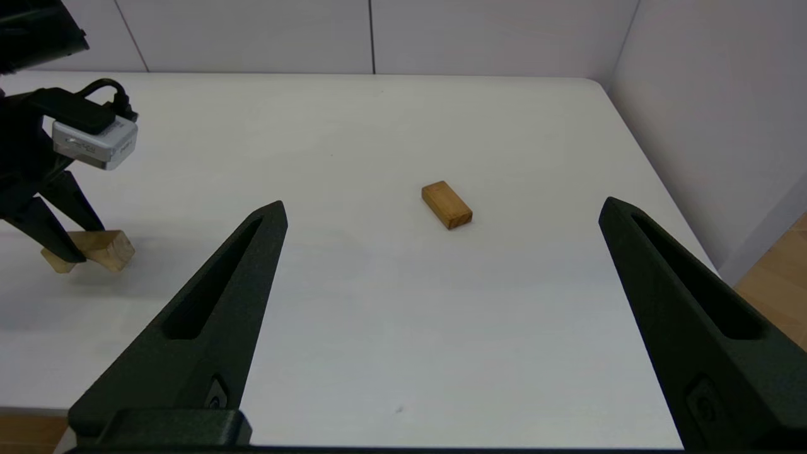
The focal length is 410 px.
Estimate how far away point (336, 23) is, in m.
0.613
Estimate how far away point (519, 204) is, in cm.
45.5
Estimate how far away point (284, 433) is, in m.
0.282
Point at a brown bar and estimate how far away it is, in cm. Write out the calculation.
Location: (446, 204)
Opposite edges: (434, 214), (457, 195)
Apparent size = √((457 - 434)² + (214 - 195)²) = 30 px
True size ≈ 3.3 cm
Depth = focal length · true size / apparent size = 410 · 3.3 / 30 = 45.1 cm
